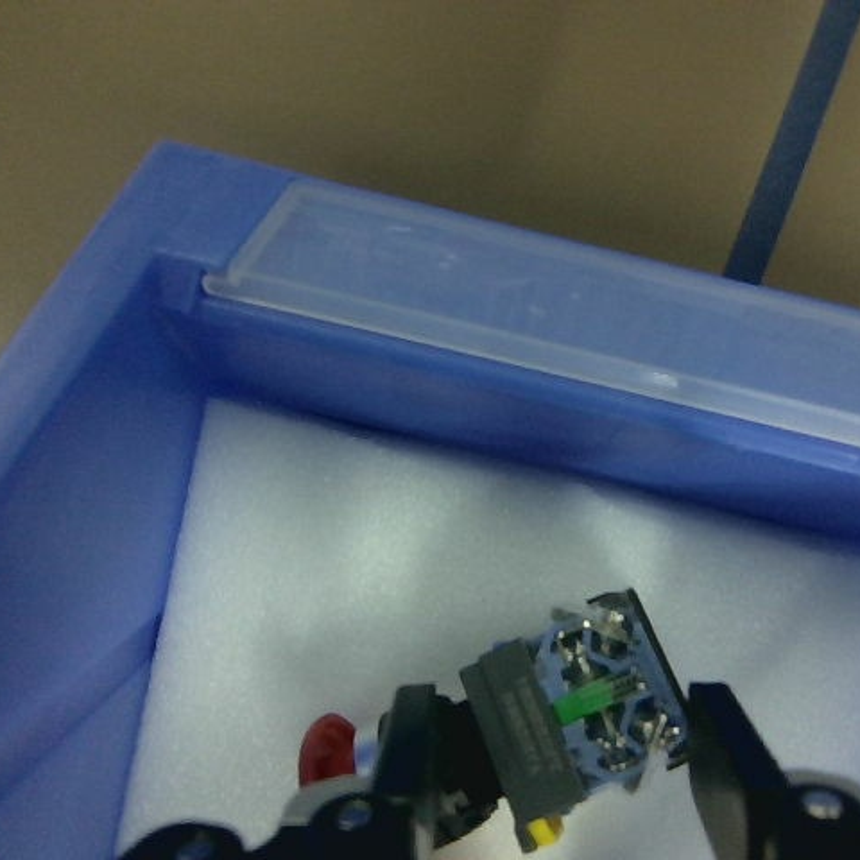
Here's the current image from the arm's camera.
1. How far should you strafe to line up with the white foam located at [350, 565] in cm?
Left: 4.6 cm
2. What is the up/down distance the TCP must travel in the tool frame to align with the white foam located at [350, 565] in cm?
Up: 2.3 cm
3. Along the direction of approach, how far does the white foam located at [350, 565] lie ahead of the tips in cm?
3.4 cm
